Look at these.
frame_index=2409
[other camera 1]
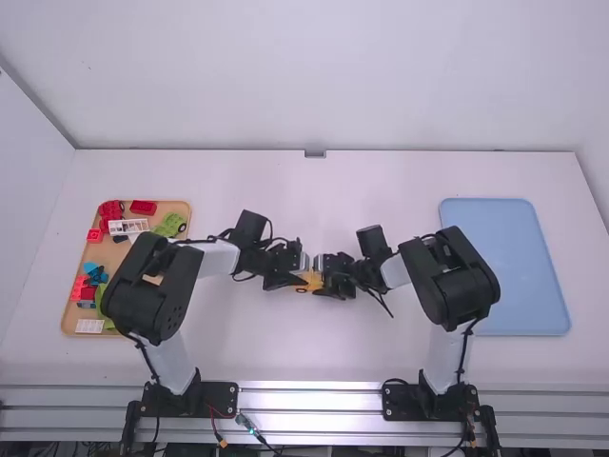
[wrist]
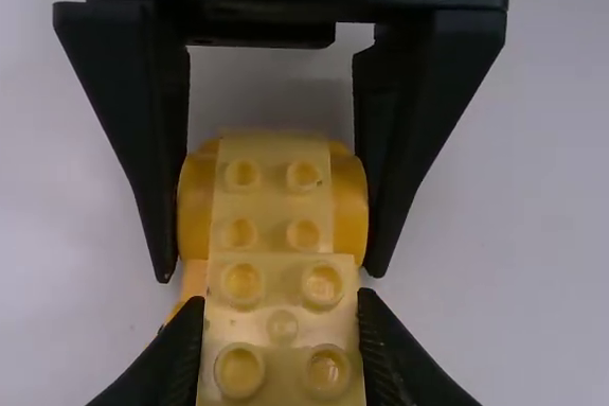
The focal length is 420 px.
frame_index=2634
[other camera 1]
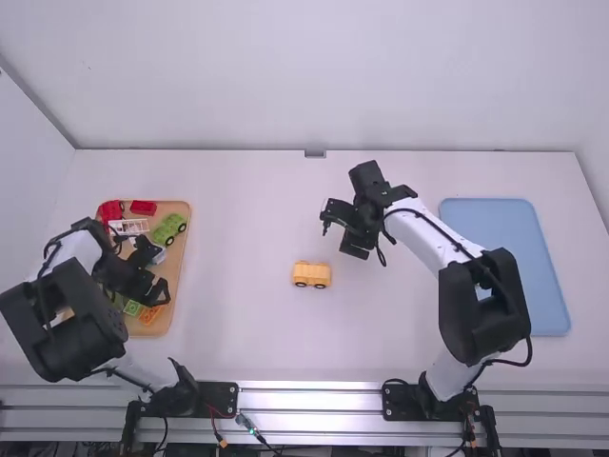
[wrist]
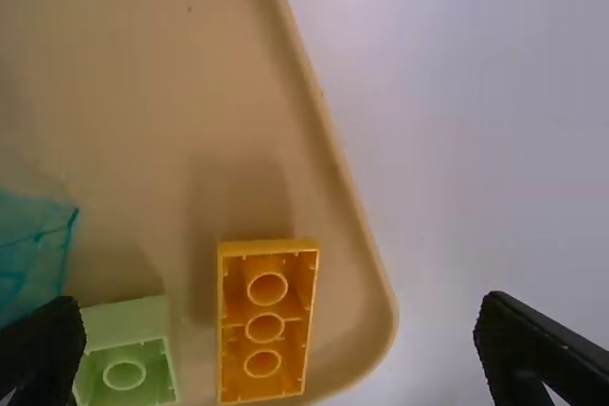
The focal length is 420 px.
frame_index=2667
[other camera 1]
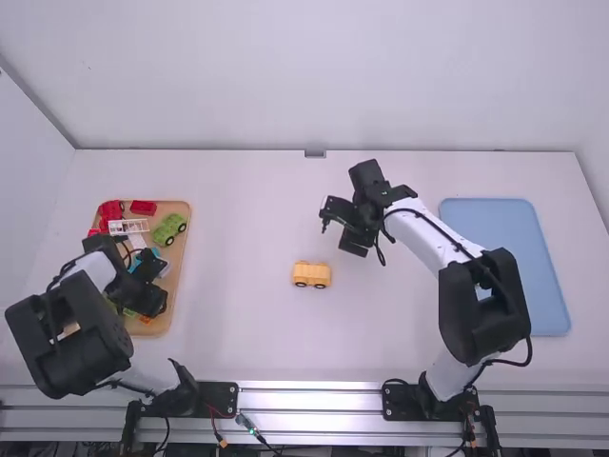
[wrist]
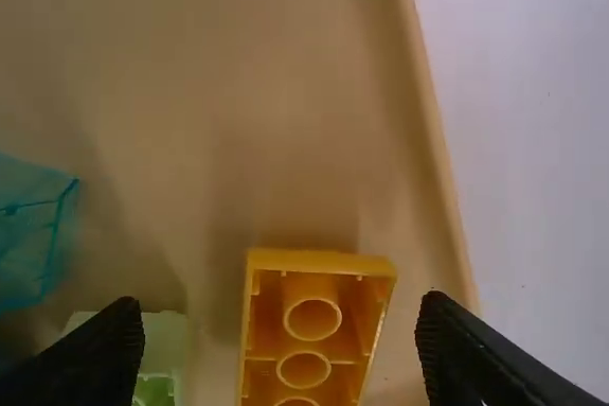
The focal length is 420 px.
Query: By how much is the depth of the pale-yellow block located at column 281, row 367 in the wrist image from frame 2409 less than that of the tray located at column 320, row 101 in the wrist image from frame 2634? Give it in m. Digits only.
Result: 0.052
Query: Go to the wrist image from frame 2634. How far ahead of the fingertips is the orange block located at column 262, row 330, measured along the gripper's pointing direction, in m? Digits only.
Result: 0.030
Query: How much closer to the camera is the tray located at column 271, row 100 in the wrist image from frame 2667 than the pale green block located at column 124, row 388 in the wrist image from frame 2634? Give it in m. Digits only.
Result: 0.038
